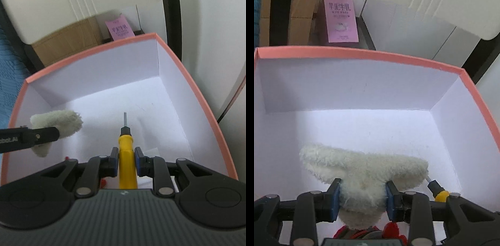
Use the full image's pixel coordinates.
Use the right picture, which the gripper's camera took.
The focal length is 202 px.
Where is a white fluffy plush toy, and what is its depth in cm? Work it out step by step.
Position in the image: (363, 166)
Endpoints: (355, 230), (365, 153)
Span in the image = √((365 − 355)² + (230 − 153)²) = 78 px
True span ≈ 5.8 cm
Depth = focal length × true span ÷ span in the image = 202 × 5.8 ÷ 78 = 15.0 cm
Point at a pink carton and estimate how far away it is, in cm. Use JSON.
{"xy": [341, 19], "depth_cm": 81.7}
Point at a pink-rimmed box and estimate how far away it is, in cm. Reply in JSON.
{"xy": [255, 81], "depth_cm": 17.3}
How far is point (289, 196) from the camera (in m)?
0.227
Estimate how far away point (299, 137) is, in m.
0.263
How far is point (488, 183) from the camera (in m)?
0.245
